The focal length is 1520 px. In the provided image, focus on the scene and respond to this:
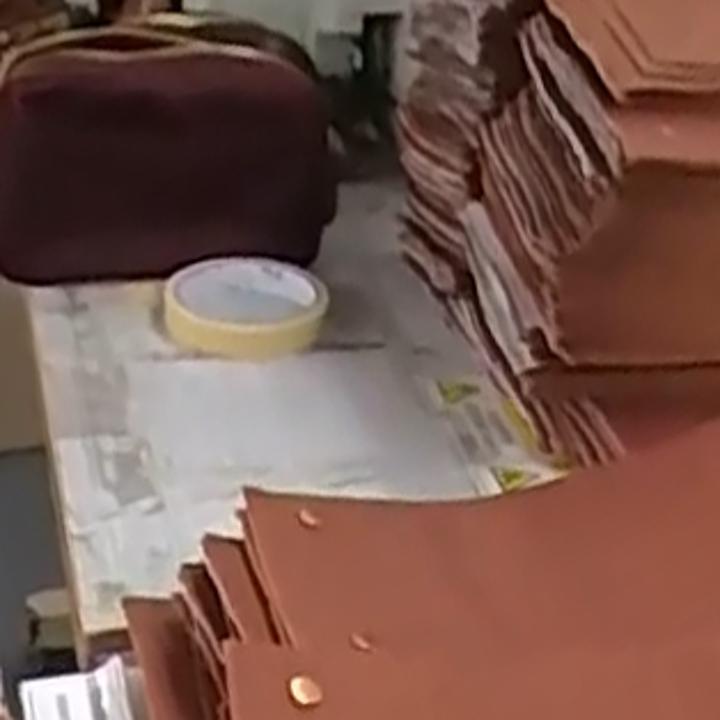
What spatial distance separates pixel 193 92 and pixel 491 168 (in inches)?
7.33

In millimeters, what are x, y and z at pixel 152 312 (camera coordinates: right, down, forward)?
(-113, -26, 844)

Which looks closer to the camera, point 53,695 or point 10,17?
point 53,695

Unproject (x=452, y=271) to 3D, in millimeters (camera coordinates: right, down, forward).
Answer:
(51, -48, 827)

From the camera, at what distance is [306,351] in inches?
32.65

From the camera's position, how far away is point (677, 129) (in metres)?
0.645

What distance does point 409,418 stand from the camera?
2.532 feet

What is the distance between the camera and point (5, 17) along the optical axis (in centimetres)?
114.5

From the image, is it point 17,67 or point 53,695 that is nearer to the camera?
point 53,695

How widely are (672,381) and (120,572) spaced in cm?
27.3

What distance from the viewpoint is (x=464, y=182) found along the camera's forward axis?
78.5 cm

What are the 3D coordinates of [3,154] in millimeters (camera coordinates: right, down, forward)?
(-181, -105, 797)

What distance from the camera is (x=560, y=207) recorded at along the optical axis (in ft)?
2.274

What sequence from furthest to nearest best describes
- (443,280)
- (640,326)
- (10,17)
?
(10,17)
(443,280)
(640,326)

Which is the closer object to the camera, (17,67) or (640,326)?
(640,326)

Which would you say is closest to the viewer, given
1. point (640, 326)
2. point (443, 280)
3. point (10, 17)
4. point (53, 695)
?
point (53, 695)

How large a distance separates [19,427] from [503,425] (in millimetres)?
1166

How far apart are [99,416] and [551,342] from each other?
0.226 m

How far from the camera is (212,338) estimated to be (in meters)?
0.831

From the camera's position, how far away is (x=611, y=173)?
0.652m

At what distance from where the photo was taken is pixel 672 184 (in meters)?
0.643

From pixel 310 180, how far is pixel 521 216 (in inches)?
9.15

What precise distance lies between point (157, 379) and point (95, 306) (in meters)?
0.081
